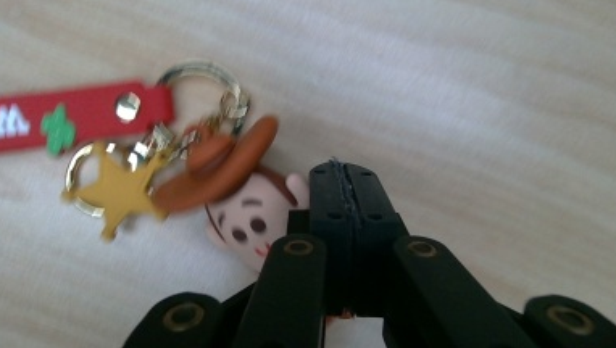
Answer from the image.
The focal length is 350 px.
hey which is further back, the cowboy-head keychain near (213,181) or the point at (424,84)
the point at (424,84)
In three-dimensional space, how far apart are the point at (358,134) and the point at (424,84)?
roughly 2.9 cm
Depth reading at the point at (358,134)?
roughly 12.0 cm
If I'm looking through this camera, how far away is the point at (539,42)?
roughly 12.5 cm
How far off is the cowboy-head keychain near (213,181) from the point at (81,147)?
roughly 5.1 cm
